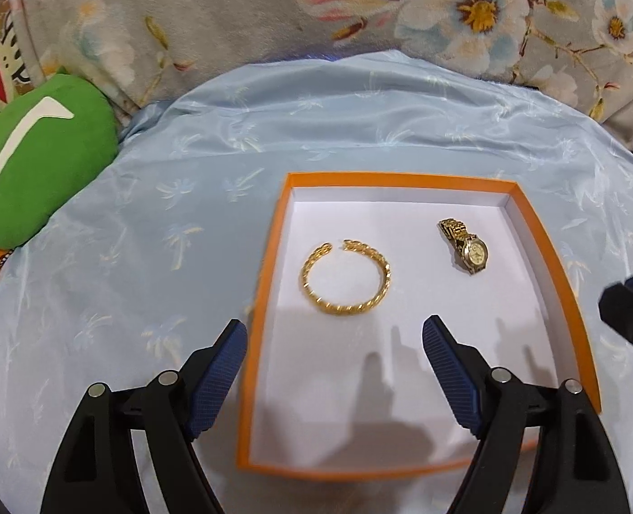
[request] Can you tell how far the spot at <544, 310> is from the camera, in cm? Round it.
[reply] 15
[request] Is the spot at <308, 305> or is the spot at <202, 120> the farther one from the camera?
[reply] spot at <202, 120>
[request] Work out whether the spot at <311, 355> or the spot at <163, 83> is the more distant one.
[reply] spot at <163, 83>
